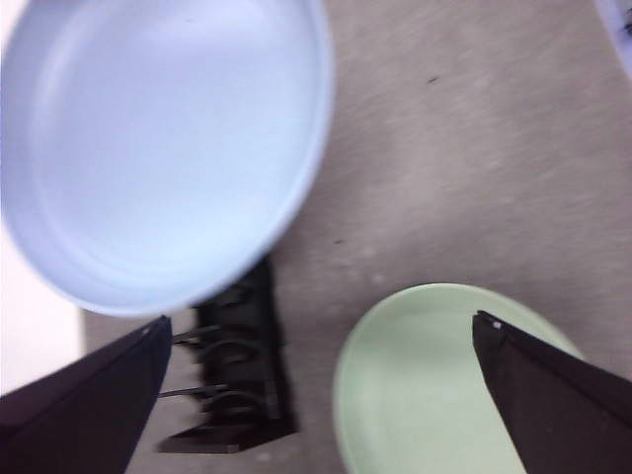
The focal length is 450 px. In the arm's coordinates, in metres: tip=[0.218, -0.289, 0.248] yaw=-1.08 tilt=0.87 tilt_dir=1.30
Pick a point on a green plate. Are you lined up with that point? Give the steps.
Green plate: at (444, 386)
Going straight down, the gripper lands at: (539, 325)
Error right in the picture ≈ -0.076 m
Error up in the picture ≈ -0.046 m
Picture right, in the arm's axes = (cos(yaw), sin(yaw)) = (cos(-1.08), sin(-1.08)) = (0.471, -0.882)
Picture up, in the arm's axes = (-sin(yaw), cos(yaw)) = (0.882, 0.471)
Move = error right · picture right + error up · picture up = -0.076 · (0.471, -0.882) + (-0.046) · (0.882, 0.471) = (-0.076, 0.045) m
Goal = tip + move = (0.218, -0.289) + (-0.076, 0.045) = (0.142, -0.244) m
Length of the move = √((-0.076)² + 0.045²) = 0.088 m
Lined up (within 0.02 m)? 0.088 ≥ 0.02, so no
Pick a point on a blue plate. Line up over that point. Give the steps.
Blue plate: at (163, 148)
Going straight down, the gripper lands at: (539, 325)
Error right in the picture ≈ -0.144 m
Error up in the picture ≈ 0.103 m
Picture right, in the arm's axes = (cos(yaw), sin(yaw)) = (cos(-1.08), sin(-1.08)) = (0.471, -0.882)
Picture up, in the arm's axes = (-sin(yaw), cos(yaw)) = (0.882, 0.471)
Move = error right · picture right + error up · picture up = -0.144 · (0.471, -0.882) + 0.103 · (0.882, 0.471) = (0.023, 0.176) m
Goal = tip + move = (0.218, -0.289) + (0.023, 0.176) = (0.241, -0.113) m
Length of the move = √(0.023² + 0.176²) = 0.177 m
Already lined up (within 0.02 m)? 0.177 ≥ 0.02, so no
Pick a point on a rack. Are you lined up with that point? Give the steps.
Rack: at (238, 375)
Going straight down, the gripper lands at: (539, 325)
Error right in the picture ≈ -0.285 m
Error up in the picture ≈ -0.049 m
Picture right, in the arm's axes = (cos(yaw), sin(yaw)) = (cos(-1.08), sin(-1.08)) = (0.471, -0.882)
Picture up, in the arm's axes = (-sin(yaw), cos(yaw)) = (0.882, 0.471)
Move = error right · picture right + error up · picture up = -0.285 · (0.471, -0.882) + (-0.049) · (0.882, 0.471) = (-0.177, 0.228) m
Goal = tip + move = (0.218, -0.289) + (-0.177, 0.228) = (0.041, -0.061) m
Length of the move = √((-0.177)² + 0.228²) = 0.289 m
Lined up (within 0.02 m)? 0.289 ≥ 0.02, so no
